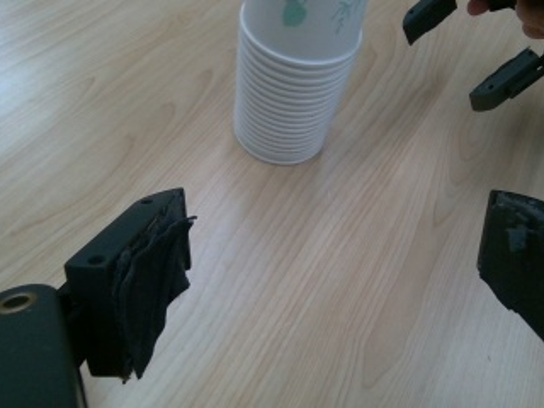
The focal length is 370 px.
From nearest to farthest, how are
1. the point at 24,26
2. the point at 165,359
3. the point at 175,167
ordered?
the point at 165,359 → the point at 175,167 → the point at 24,26

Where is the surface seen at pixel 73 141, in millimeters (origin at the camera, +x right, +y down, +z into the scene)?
(-139, -44, 268)

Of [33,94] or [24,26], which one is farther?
[24,26]

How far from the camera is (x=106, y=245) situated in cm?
7.2

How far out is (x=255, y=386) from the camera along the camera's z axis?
0.668 feet

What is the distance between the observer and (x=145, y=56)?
0.317 metres

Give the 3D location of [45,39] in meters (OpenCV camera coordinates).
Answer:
(-0.185, -0.135, 0.314)

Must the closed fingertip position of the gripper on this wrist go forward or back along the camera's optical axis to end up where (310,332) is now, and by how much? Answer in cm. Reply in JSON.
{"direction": "forward", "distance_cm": 11.0}

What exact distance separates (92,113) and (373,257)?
0.230m

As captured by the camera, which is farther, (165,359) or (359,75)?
(359,75)

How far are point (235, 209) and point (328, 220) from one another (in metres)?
0.066

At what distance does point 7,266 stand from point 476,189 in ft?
1.080

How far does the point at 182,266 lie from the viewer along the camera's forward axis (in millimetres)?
93

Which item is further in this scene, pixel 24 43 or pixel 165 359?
pixel 24 43

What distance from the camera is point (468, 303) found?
0.788 ft

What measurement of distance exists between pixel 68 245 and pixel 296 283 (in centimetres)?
14.1

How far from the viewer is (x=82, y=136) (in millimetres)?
271

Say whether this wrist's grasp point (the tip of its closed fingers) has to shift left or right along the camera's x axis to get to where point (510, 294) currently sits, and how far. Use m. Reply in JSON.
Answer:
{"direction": "right", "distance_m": 0.040}

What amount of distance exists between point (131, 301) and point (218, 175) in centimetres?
20.0

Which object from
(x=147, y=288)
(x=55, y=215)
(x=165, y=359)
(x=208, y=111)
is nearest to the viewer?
(x=147, y=288)

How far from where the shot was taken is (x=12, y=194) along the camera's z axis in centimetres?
24.4

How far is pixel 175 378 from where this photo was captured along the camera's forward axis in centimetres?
20.2

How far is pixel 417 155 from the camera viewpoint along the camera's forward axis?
11.77 inches

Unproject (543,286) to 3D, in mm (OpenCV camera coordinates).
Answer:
(58, 18, 75)

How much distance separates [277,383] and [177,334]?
2.48 inches

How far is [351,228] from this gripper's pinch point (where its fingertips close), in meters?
0.154

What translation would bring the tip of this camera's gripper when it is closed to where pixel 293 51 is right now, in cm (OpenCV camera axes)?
(-0.6, -8.2, 8.3)
